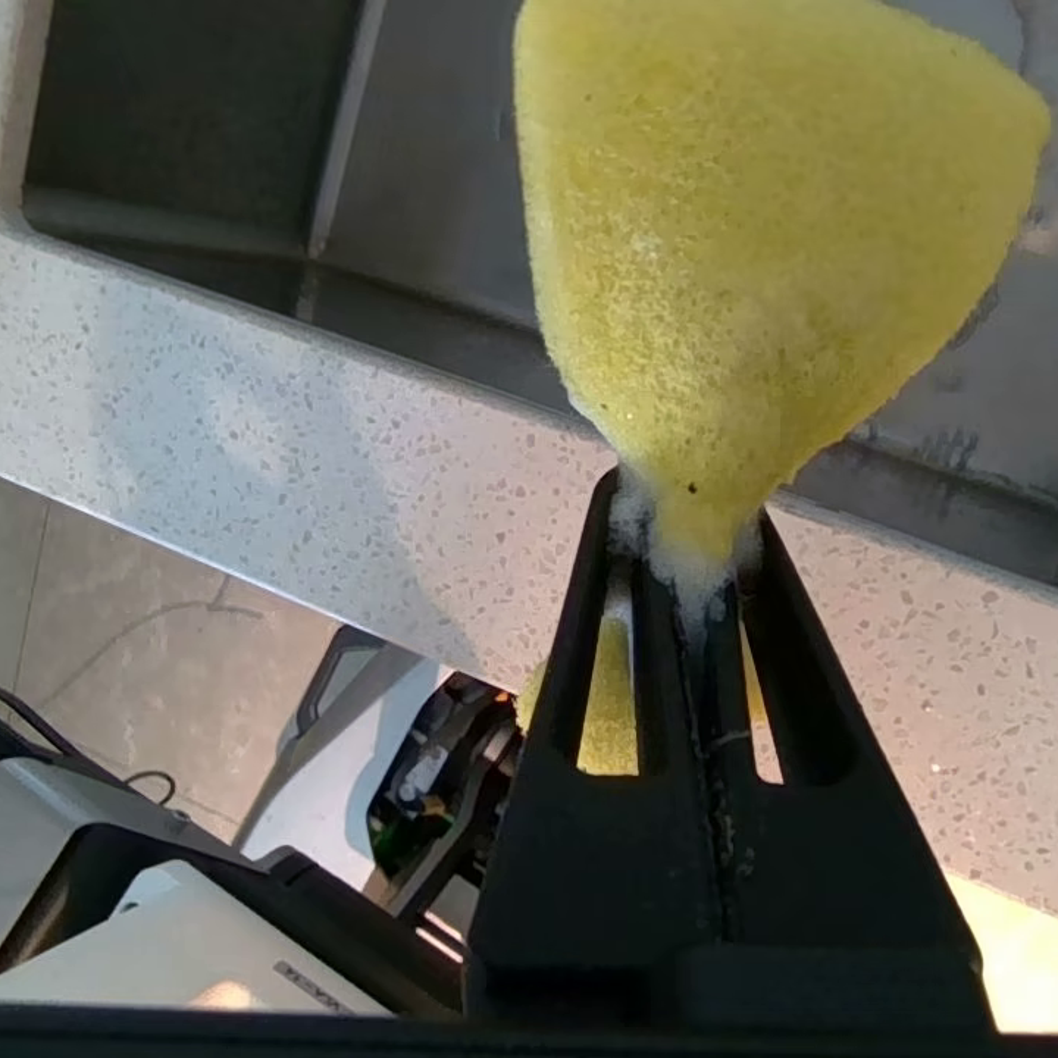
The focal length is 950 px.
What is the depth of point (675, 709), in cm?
9.1
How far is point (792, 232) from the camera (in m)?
0.10
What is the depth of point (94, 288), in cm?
38.1
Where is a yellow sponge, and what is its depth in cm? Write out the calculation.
Position in the image: (779, 144)
Endpoints: (537, 290), (982, 290)
Span in pixels = 982 - 537 = 445 px
Physical span ~ 4.7 cm
Depth = focal length * physical span / span in pixels = 950 * 4.7 / 445 = 10.0 cm
